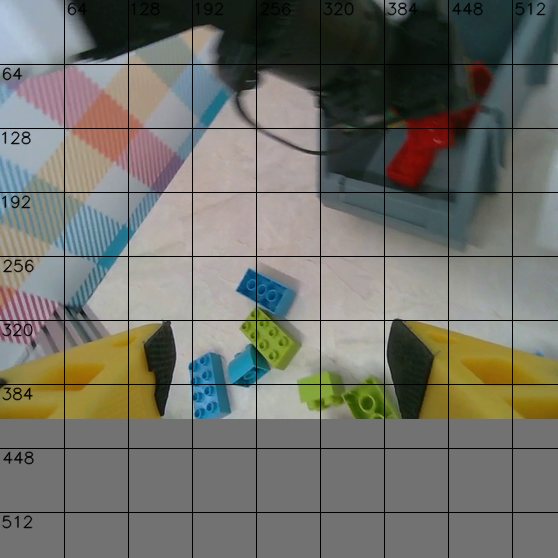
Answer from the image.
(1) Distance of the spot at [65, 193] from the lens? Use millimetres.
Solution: 569
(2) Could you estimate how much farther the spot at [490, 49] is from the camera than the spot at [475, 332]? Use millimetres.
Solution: 94
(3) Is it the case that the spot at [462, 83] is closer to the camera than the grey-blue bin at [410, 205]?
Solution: Yes
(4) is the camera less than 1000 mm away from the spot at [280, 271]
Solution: Yes
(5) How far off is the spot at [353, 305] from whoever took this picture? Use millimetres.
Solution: 345
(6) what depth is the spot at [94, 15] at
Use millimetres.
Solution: 116
